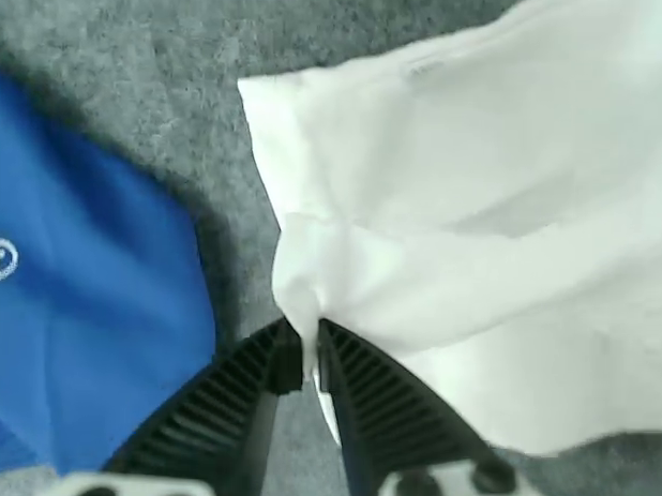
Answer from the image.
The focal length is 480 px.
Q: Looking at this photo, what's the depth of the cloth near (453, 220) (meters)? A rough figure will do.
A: 0.15 meters.
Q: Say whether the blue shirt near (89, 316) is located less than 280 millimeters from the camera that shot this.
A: Yes.
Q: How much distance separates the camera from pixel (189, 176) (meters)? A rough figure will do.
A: 0.16 meters.
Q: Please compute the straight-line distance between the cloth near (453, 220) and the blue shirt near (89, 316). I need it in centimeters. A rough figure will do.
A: 11 centimeters.
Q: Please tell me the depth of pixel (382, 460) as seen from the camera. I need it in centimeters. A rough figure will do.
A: 8 centimeters.
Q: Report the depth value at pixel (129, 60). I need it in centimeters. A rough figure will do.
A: 15 centimeters.
